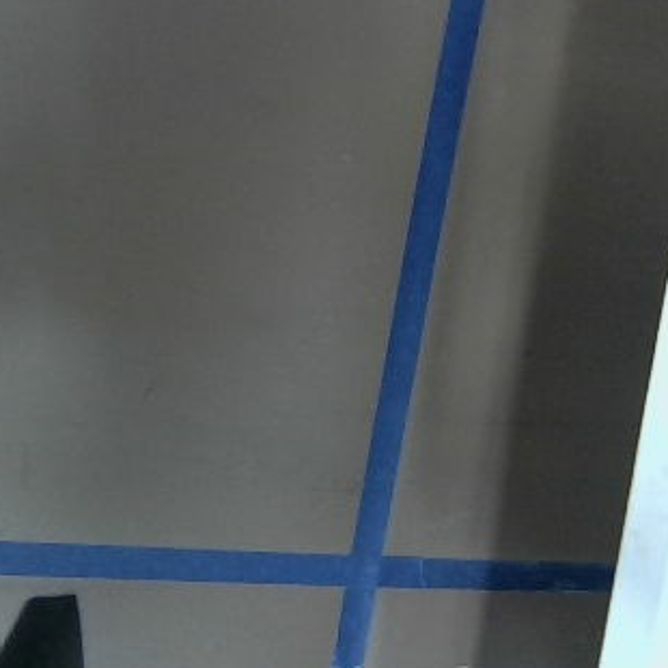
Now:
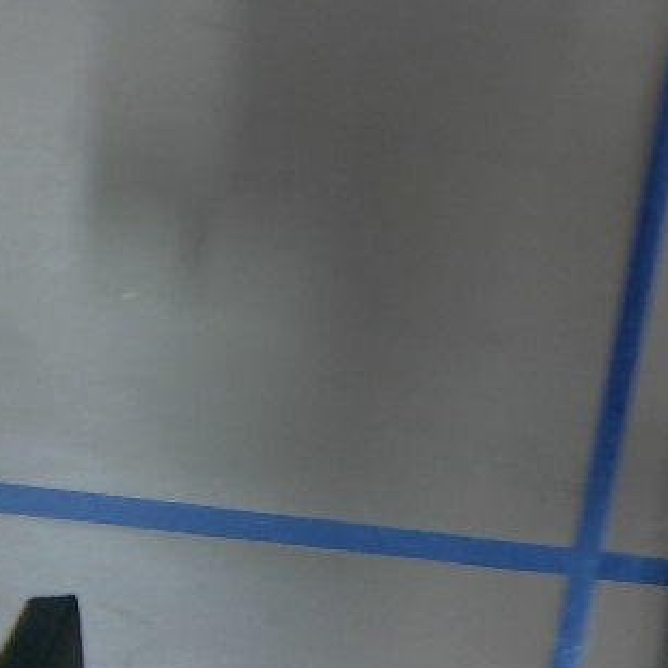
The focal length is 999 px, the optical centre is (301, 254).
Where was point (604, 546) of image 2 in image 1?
[386, 550]
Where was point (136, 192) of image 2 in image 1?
out of view
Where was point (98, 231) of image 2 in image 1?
out of view
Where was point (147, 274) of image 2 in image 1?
out of view
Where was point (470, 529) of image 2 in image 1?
[234, 541]
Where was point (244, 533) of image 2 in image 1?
out of view
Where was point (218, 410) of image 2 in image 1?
out of view
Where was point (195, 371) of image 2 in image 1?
out of view
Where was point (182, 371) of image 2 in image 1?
out of view
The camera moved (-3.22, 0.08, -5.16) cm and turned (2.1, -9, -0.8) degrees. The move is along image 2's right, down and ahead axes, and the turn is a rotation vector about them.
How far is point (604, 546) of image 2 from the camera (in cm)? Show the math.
Same point in image 1: (386, 550)
Lens distortion: small
Corrected for the turn = (386, 550) rotated by (-2.1, 9, 0.8) degrees = (545, 601)
Shift in x = 545 - 604 = -59 px
Pixels from centre = 545 - 301 = 244 px
Depth = (focal length * move right - pixels from centre * move ahead) / shift = (999 * (-3.22) - 244 * (-5.16)) / (-59) = (-3216.78 - (-1259.04)) / (-59) = -1957.74 / (-59) = 33.2 cm
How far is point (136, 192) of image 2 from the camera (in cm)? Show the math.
Same point in image 1: out of view, so can't triangulate
Depth by eye ~ 30.1 cm
